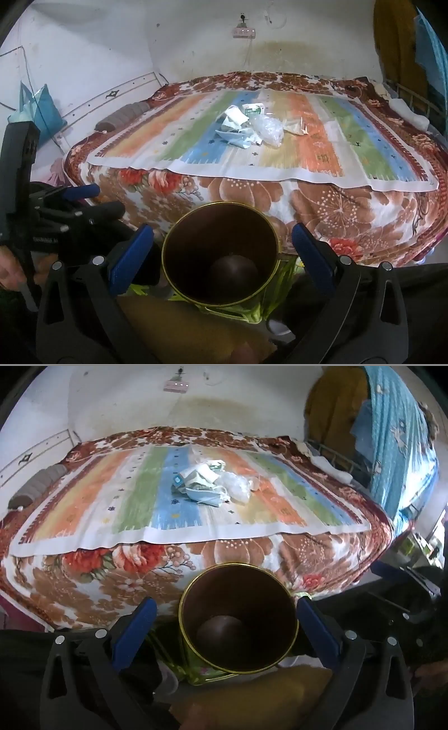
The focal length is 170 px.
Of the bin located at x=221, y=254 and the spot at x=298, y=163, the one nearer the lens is the spot at x=298, y=163.
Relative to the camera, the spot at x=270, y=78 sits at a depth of 1.121 meters.
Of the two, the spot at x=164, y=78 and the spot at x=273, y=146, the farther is the spot at x=164, y=78.
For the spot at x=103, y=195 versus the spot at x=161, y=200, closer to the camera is the spot at x=161, y=200.
